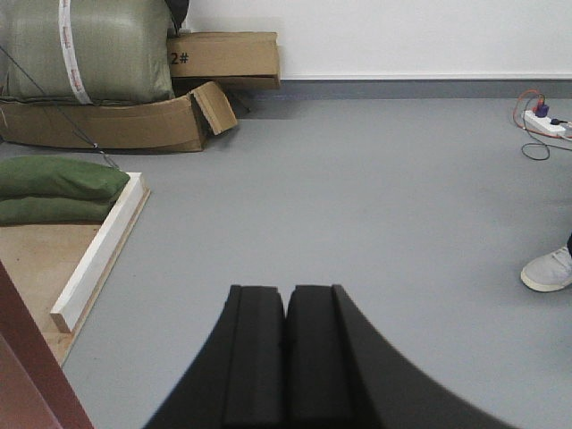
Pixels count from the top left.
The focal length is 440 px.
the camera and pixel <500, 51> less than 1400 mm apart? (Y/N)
N
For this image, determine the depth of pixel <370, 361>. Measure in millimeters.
91 mm
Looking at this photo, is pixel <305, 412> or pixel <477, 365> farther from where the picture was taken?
pixel <477, 365>
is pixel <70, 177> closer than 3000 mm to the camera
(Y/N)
Y
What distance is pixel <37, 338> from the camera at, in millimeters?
429 mm
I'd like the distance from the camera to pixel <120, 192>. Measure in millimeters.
1571 mm
